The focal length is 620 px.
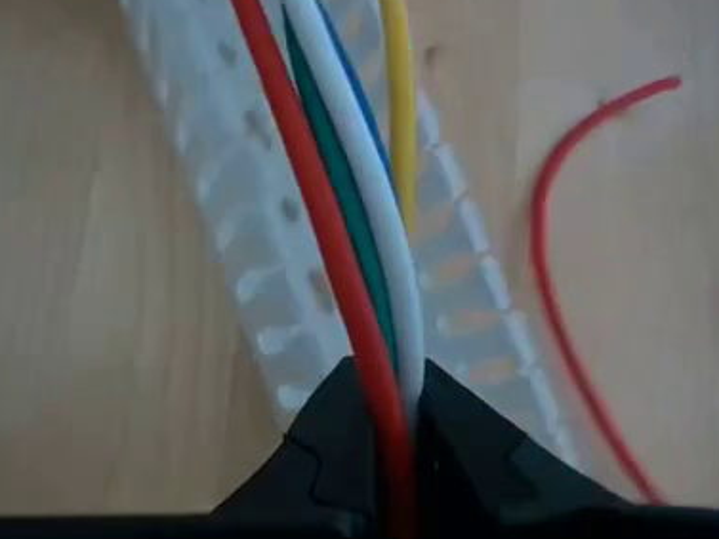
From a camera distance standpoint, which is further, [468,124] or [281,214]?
[468,124]

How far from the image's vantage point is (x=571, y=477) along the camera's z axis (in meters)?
0.064

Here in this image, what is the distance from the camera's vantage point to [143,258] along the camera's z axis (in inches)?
6.73

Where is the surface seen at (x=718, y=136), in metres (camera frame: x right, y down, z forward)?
(0.156, -0.058, 0.280)

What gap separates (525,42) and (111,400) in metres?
0.200

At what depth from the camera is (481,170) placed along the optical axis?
0.225 meters

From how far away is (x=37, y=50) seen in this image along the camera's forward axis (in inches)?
6.74

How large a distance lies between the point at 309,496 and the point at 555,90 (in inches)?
8.88

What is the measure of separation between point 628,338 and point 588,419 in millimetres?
37

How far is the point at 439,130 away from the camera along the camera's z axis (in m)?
0.221

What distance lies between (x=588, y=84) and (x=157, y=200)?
0.588ft

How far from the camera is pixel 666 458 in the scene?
229mm

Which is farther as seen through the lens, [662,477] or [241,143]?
[662,477]

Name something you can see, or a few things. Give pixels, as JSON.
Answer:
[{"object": "loose red wire", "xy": [552, 298]}, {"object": "white slotted cable duct", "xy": [260, 252]}]

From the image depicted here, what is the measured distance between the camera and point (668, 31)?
0.283 m

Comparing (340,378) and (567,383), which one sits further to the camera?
(567,383)

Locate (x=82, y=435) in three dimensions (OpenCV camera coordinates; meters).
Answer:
(-0.072, 0.043, 0.155)

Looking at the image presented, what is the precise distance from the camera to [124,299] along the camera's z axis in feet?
0.546
